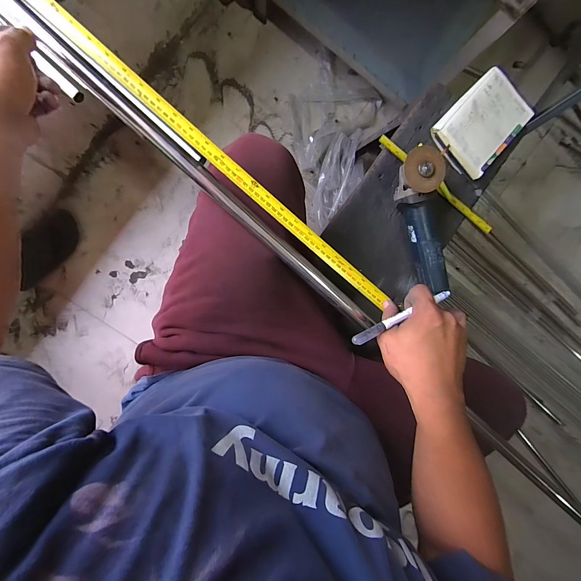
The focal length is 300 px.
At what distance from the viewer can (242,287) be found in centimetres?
43.8

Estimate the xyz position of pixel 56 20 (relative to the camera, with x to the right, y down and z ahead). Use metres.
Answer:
(-0.273, -0.315, 0.348)

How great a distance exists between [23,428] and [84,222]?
3.093ft

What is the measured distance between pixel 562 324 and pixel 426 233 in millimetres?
867

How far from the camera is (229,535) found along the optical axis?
20.0cm

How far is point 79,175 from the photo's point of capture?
95.3cm

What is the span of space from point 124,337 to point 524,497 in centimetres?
156.1

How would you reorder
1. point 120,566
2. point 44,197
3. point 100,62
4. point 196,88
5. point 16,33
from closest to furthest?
point 120,566, point 16,33, point 100,62, point 44,197, point 196,88

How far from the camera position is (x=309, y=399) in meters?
0.369

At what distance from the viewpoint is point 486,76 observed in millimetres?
669

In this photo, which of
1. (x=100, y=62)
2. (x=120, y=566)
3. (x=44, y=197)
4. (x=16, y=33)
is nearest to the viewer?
(x=120, y=566)

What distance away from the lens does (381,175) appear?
67.1 centimetres

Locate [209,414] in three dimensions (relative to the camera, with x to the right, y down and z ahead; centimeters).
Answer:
(-8.0, 12.3, 29.5)

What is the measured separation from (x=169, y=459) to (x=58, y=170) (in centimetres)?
102.8

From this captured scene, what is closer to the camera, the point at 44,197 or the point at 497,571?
the point at 497,571

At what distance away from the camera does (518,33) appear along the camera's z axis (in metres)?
1.180

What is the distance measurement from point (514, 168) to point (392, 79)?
1.942 ft

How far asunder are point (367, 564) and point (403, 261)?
1.853ft

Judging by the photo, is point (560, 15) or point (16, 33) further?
point (560, 15)

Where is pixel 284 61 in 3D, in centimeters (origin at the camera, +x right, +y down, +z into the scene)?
(-2.0, -76.5, 99.9)

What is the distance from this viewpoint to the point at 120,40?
0.775 metres

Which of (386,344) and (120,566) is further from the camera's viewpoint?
(386,344)

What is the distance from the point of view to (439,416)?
32.8 centimetres
